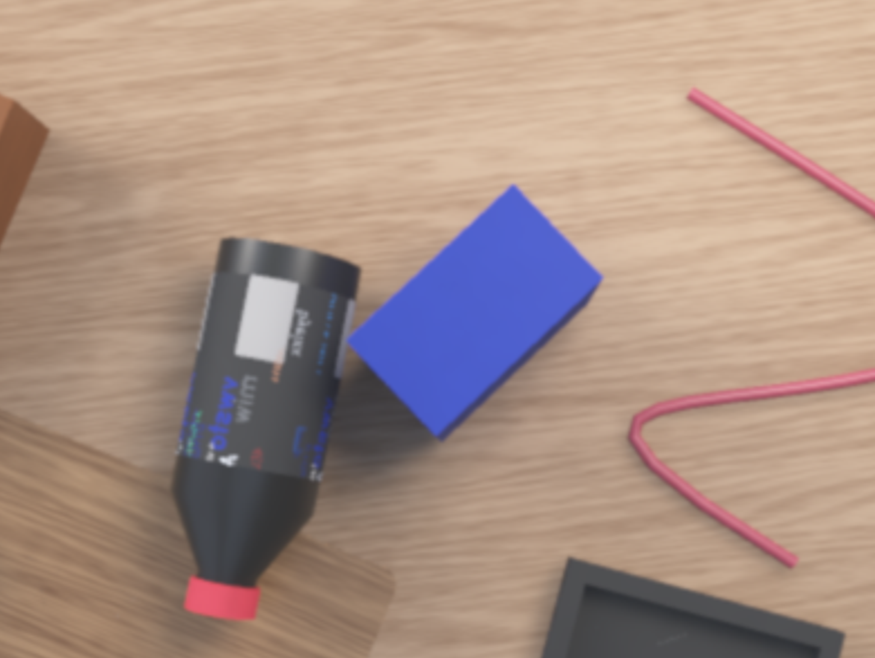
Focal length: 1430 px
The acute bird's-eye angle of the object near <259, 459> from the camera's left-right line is 79°.
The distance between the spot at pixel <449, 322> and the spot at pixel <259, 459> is 10cm.
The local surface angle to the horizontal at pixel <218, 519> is 32°.
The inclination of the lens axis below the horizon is 83°.
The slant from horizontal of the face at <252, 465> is 11°.
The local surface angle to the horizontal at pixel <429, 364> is 0°.
